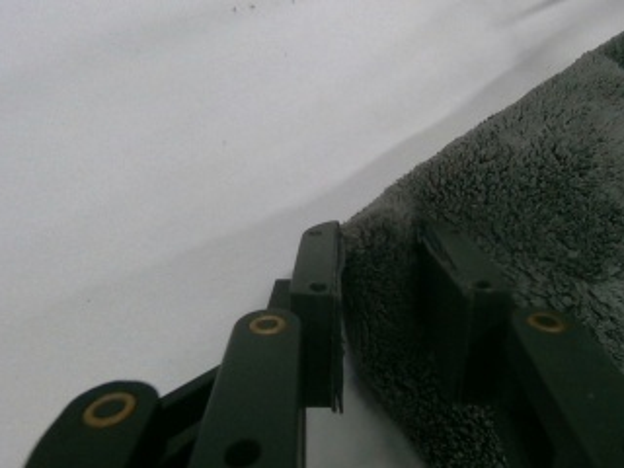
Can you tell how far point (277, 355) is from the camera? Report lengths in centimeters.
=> 6.0 centimeters
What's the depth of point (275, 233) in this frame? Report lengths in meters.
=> 0.117 meters
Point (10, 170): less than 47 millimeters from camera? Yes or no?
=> no
